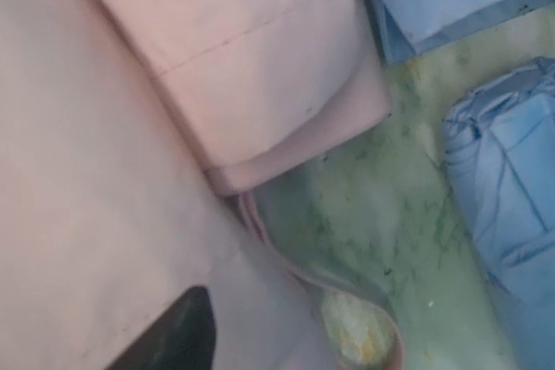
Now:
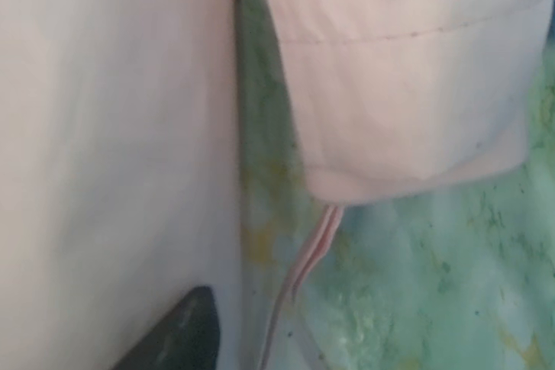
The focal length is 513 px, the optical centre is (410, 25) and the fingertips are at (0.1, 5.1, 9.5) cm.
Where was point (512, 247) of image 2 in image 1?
[342, 251]
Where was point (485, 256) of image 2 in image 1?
[316, 261]
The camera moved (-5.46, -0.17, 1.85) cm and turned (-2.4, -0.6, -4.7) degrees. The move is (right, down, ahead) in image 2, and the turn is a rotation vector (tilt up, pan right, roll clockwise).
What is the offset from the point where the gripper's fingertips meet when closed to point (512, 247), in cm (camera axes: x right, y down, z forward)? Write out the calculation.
Match in image 1: (342, 251)
Lens distortion: small
Corrected for the turn = (342, 251) rotated by (2.4, 0.6, 4.7) degrees = (331, 220)
Shift in x = 331 - 512 = -181 px
Pixels from centre = 331 - 410 = -79 px
Depth = (focal length * move right - pixels from centre * move ahead) / shift = (513 * (-5.46) - (-79) * 1.85) / (-181) = (-2800.98 - (-146.15)) / (-181) = -2654.83 / (-181) = 14.7 cm
Right of the camera ≈ 2.9 cm
Down from the camera ≈ 5.9 cm
From the fingertips = (right, down, depth) - fingertips = (2.9, 5.9, 14.7) - (0.1, 5.1, 9.5) = (2.8, 0.8, 5.2) cm
Between the fingers? no
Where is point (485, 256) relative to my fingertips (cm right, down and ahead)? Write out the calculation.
Match in image 1: (316, 261)
Lens distortion: small
Corrected for the turn = (316, 261) rotated by (2.4, 0.6, 4.7) degrees = (305, 227)
Shift in x = 305 - 485 = -180 px
Pixels from centre = 305 - 410 = -105 px
Depth = (focal length * move right - pixels from centre * move ahead) / shift = (513 * (-5.46) - (-105) * 1.85) / (-180) = (-2800.98 - (-194.25)) / (-180) = -2606.73 / (-180) = 14.5 cm
Right of the camera ≈ 2.1 cm
Down from the camera ≈ 6.1 cm
From the fingertips = (right, down, depth) - fingertips = (2.1, 6.1, 14.5) - (0.1, 5.1, 9.5) = (2.0, 1.0, 5.0) cm
Between the fingers? no
